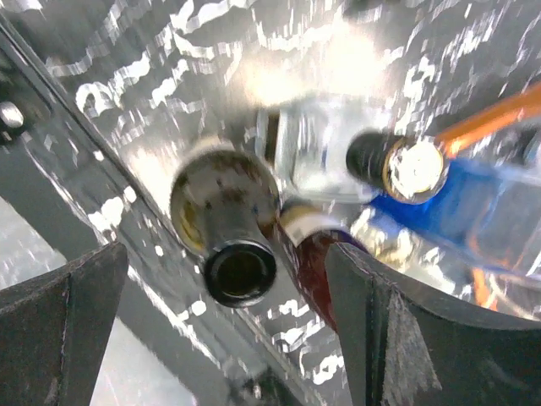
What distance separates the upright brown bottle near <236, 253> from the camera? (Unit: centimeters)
Looks like 16.2 centimetres.
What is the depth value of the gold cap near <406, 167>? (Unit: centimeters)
Its depth is about 15.6 centimetres.
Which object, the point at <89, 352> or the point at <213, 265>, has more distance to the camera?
It's the point at <213, 265>.
